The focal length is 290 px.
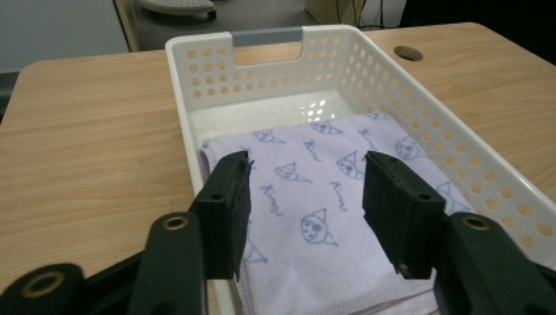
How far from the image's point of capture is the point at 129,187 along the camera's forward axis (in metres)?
0.26

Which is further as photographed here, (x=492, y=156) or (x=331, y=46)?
(x=331, y=46)

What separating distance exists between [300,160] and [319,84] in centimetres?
15.5

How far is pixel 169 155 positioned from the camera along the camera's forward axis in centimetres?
28.4

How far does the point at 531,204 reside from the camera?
7.25 inches

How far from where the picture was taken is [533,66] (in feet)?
1.58

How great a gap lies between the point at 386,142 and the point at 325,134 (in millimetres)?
57

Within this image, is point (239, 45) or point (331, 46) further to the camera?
point (331, 46)

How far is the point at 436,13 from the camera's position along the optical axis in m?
1.36

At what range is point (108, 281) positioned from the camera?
0.06 m

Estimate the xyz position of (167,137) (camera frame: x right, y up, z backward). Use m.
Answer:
(-0.117, 0.022, -0.299)

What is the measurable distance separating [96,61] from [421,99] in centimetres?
40.1

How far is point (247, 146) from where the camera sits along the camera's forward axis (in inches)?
9.57

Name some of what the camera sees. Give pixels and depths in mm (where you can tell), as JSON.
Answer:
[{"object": "towel", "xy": [321, 217], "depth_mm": 203}, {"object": "basket", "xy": [276, 59]}]

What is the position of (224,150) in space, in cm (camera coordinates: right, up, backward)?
(-4.3, 0.6, -22.9)

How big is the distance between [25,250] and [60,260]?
0.03 m

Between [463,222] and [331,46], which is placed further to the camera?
[331,46]

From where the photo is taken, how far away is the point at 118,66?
37.6 cm
